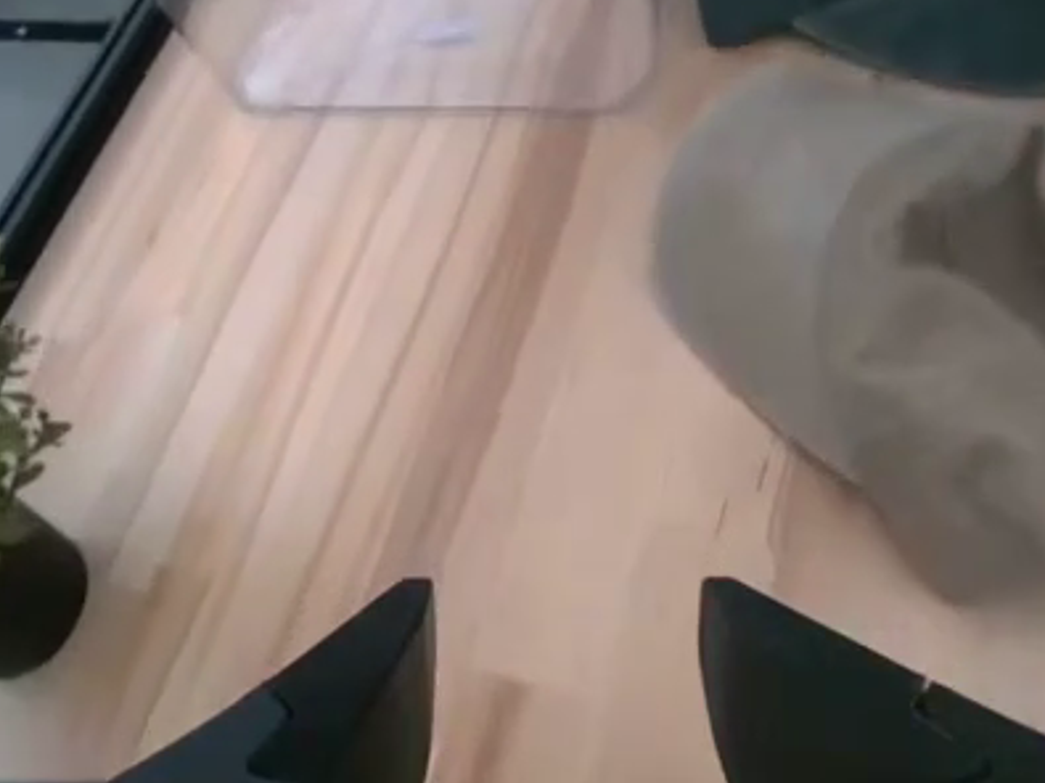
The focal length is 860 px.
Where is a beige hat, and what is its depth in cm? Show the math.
Position in the image: (1006, 297)
Endpoints: (946, 594), (1021, 116)
Apparent span = √((1021 − 946)² + (594 − 116)²) = 484 px
Actual span ≈ 14.8 cm
Depth = focal length × actual span ÷ apparent span = 860 × 14.8 ÷ 484 = 26.3 cm
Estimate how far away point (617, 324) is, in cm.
34.3
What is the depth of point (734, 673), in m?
0.093
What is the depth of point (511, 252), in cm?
37.2
